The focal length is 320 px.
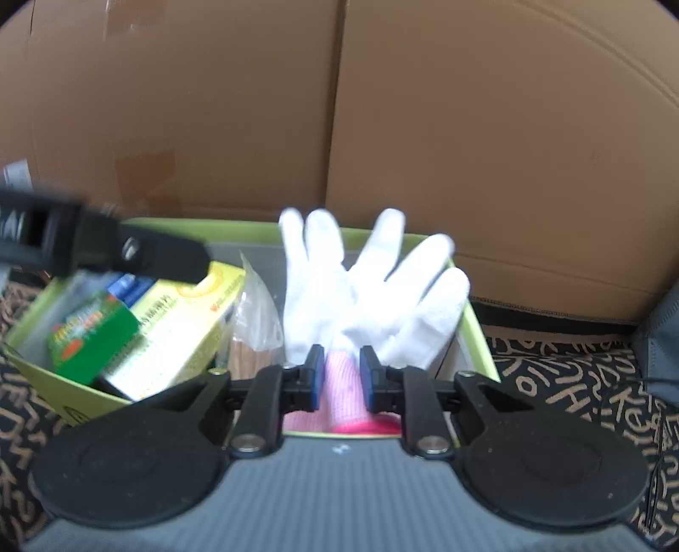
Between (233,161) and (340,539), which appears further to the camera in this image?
(233,161)

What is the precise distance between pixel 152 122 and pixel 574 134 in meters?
0.359

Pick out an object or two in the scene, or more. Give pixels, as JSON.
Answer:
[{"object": "green packet", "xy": [91, 340]}, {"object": "yellow carton", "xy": [178, 323]}, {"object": "green-rimmed box", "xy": [475, 323]}, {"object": "patterned black rug", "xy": [573, 382]}]

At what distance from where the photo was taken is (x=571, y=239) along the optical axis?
0.837ft

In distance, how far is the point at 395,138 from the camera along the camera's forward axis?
217 mm

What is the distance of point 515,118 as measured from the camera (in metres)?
0.198

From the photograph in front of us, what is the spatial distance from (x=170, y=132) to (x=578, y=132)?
0.346 meters

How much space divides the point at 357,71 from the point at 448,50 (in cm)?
7.0

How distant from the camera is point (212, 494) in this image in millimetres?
46

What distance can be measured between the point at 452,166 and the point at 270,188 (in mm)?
145

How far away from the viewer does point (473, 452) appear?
0.055 metres

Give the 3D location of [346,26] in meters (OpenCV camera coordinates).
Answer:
(0.000, -0.186, 0.168)

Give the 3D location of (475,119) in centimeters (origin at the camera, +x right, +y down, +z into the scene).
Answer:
(9.9, -12.9, 20.2)

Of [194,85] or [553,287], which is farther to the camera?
[553,287]

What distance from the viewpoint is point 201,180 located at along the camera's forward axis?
0.236 meters

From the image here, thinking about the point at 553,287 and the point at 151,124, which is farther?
the point at 553,287

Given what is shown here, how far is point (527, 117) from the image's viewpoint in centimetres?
19.6

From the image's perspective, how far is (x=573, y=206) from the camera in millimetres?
235
